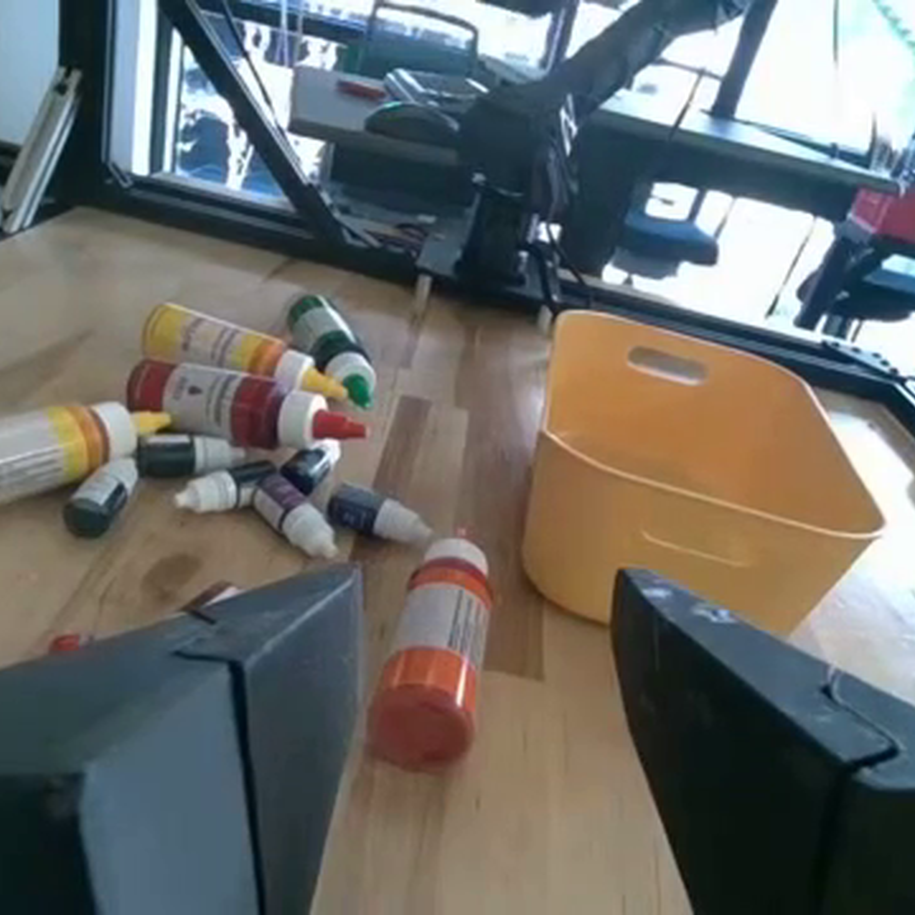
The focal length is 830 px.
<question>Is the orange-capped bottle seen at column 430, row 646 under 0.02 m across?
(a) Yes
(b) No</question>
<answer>(b) No</answer>
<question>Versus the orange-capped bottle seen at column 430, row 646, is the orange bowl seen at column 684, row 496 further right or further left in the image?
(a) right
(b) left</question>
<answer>(a) right</answer>
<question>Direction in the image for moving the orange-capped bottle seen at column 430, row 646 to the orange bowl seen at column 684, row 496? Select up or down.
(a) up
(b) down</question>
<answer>(a) up</answer>
